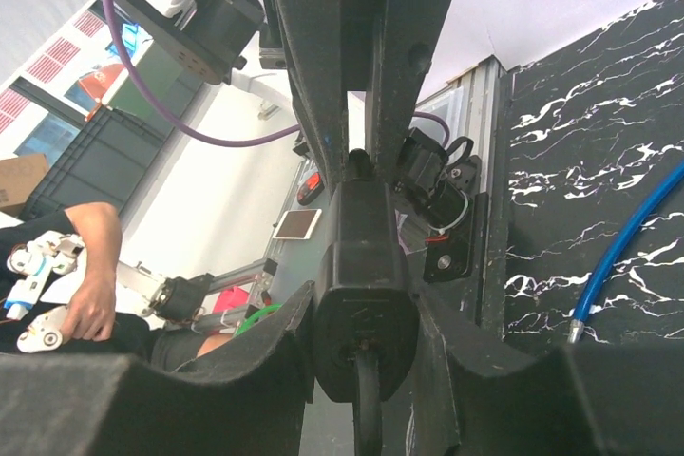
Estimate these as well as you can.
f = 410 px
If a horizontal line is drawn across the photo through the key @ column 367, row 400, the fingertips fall above it.
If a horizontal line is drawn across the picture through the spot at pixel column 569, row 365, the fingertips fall above it.
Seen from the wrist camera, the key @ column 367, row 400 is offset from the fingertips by 0.7 cm right.
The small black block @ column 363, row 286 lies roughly 4.7 cm from the fingertips.
